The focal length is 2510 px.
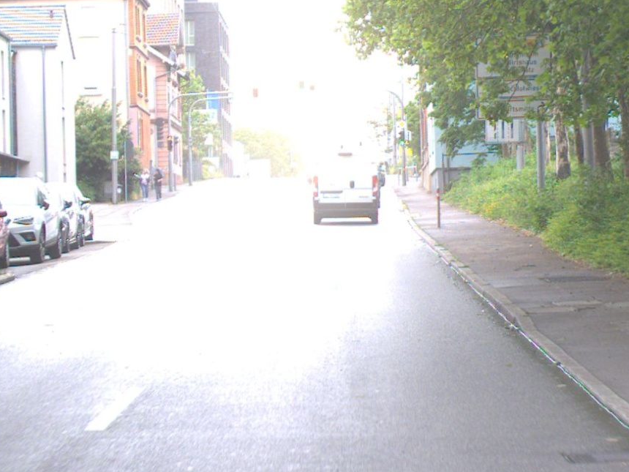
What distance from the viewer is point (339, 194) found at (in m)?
76.7

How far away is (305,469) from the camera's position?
13.4m

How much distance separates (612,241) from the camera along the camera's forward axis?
40012 mm

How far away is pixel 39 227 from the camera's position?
4524 cm

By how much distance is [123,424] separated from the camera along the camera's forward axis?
51.1ft

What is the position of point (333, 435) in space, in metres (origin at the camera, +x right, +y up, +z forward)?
(0.11, -1.18, 14.92)

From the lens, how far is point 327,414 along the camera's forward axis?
16.3 meters

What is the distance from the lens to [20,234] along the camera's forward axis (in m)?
41.4

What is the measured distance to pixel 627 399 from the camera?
56.4 ft

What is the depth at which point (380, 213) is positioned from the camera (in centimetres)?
7747
